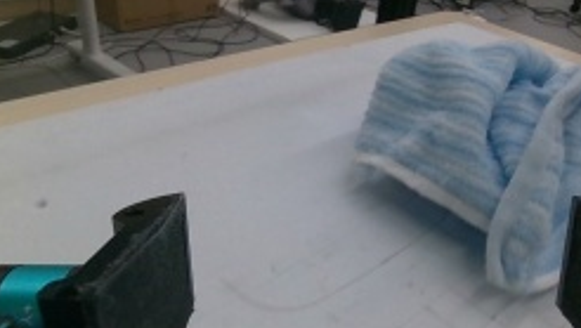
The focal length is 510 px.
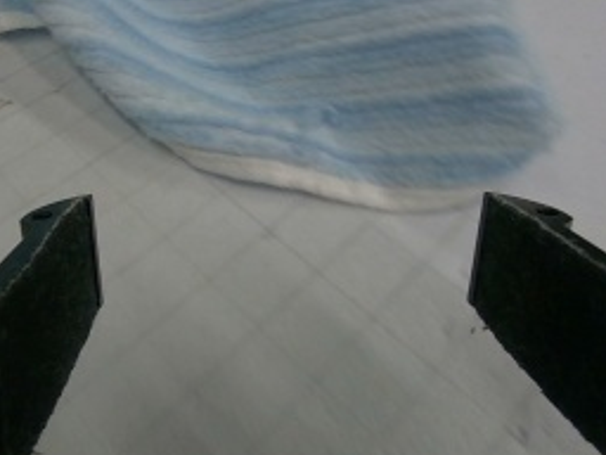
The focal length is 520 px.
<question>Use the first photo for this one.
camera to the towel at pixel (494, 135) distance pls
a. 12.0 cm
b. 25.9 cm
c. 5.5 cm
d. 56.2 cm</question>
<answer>b.</answer>
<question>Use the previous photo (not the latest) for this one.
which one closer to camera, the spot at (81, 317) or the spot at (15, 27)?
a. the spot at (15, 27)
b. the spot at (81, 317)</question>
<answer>b.</answer>
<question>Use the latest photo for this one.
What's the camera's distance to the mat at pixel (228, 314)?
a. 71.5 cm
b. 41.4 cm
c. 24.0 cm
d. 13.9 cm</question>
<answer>d.</answer>
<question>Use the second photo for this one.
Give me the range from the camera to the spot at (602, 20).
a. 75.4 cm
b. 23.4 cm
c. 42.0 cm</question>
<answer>b.</answer>
